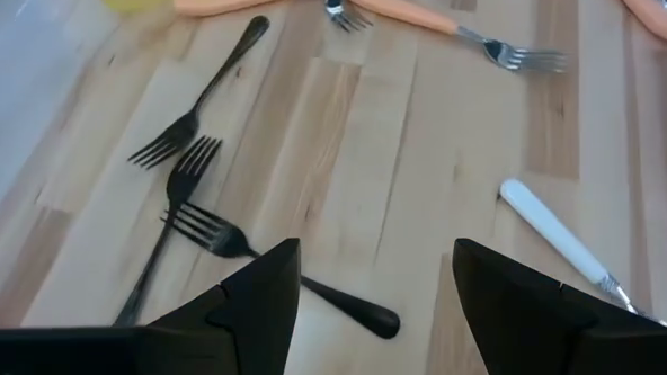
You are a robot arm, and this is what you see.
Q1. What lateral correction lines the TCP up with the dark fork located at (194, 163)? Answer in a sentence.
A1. I'd say 12.5 centimetres left.

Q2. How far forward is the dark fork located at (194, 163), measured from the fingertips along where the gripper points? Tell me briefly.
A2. 17.1 centimetres or so.

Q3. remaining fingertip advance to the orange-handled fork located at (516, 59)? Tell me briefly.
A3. About 23.0 centimetres, forward only.

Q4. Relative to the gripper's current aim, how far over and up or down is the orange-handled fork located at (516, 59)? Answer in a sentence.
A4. Translate 13.5 centimetres right and 5.6 centimetres up.

